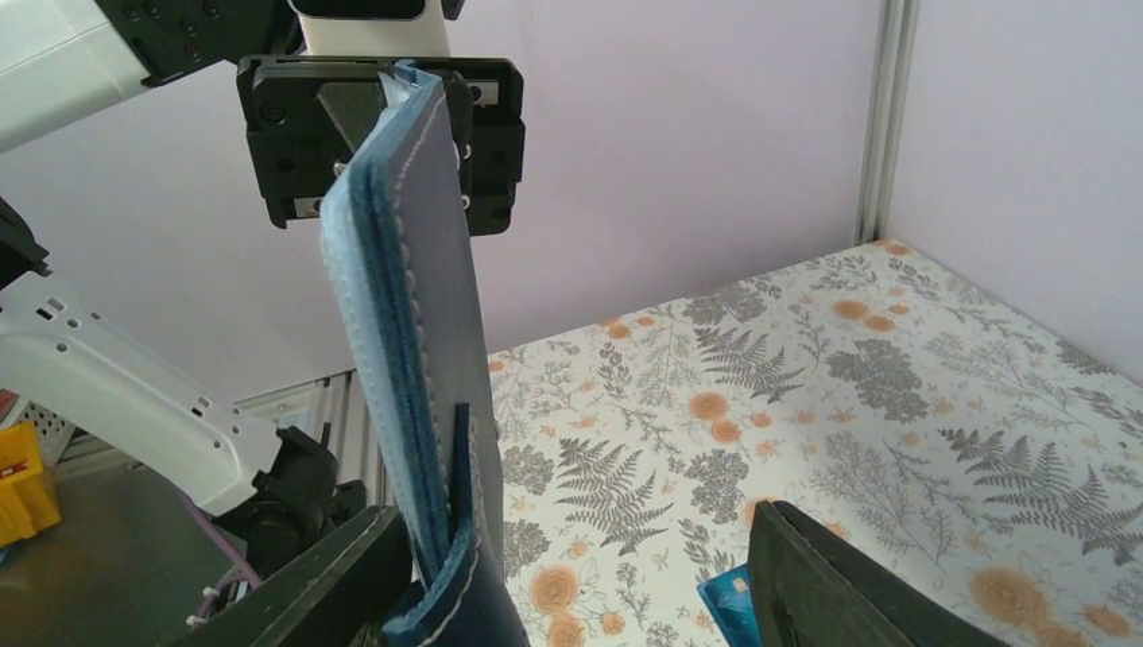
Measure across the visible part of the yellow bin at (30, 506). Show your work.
Physical size ≈ 13.1 cm
Edge pixels: (30, 422), (30, 535)
Size in pixels = 535 - 422 = 113 px
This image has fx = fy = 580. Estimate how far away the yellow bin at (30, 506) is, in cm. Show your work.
Distance from the camera = focal length * physical size / size in pixels = 580 * 13.1 / 113 = 67.2 cm
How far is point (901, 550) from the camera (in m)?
0.459
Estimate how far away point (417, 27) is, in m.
0.211
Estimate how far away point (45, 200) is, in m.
0.589
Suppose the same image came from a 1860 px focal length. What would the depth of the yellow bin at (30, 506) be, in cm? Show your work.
Distance from the camera = focal length * physical size / size in pixels = 1860 * 13.1 / 113 = 215.6 cm
